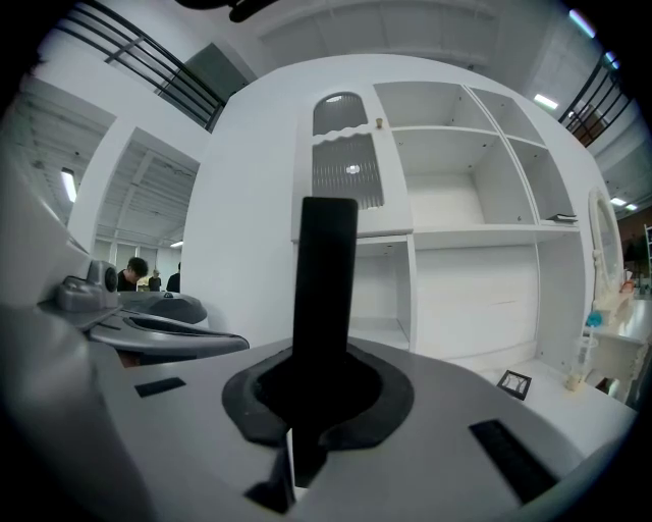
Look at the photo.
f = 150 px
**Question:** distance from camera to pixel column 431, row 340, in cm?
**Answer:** 46.4 centimeters

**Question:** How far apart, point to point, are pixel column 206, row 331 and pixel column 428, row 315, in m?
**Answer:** 0.625 meters

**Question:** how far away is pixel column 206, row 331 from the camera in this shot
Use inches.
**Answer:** 4.1 inches

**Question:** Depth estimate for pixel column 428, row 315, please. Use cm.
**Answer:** 48.2 centimeters

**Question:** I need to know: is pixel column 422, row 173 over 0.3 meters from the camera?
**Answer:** Yep

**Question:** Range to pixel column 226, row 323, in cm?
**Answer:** 79.5 centimeters

